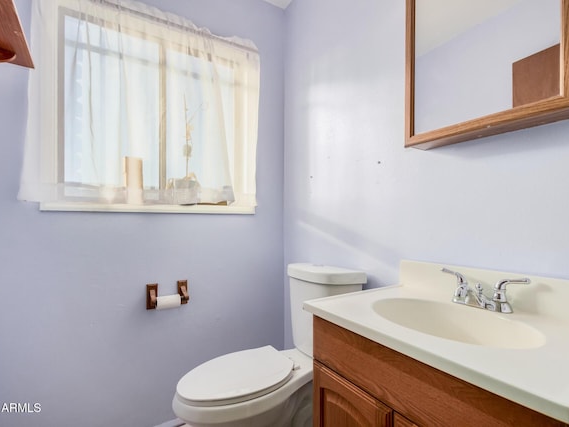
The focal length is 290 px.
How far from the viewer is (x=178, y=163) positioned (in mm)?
1559

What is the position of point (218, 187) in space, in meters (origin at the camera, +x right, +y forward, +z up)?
(-0.37, 1.65, 0.15)

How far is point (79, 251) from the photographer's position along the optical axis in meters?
1.38

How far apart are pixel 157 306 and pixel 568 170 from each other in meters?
1.69

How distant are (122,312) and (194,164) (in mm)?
829

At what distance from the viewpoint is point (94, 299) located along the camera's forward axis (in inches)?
55.8

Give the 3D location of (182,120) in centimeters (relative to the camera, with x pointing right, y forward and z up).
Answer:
(-54, 156, 49)

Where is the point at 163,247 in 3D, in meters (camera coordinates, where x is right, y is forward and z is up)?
(-0.64, 1.57, -0.18)

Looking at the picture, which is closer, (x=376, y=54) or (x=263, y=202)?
(x=376, y=54)

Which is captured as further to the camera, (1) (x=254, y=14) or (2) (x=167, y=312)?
(1) (x=254, y=14)

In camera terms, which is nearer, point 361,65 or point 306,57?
point 361,65

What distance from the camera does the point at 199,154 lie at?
5.29ft

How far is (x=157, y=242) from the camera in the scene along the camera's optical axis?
156 cm

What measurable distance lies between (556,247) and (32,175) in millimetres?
1882

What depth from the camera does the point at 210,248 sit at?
1703 mm

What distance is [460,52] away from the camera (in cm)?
100

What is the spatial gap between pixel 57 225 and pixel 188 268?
0.62m

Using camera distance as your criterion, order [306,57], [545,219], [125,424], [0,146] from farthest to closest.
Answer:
[306,57] > [125,424] > [0,146] > [545,219]

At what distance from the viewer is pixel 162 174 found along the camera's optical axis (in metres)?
1.53

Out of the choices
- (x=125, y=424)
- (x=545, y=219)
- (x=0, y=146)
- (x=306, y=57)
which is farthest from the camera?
(x=306, y=57)

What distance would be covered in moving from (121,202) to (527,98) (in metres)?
1.59

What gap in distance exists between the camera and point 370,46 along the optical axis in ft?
4.42

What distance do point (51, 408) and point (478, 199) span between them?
1.94 m
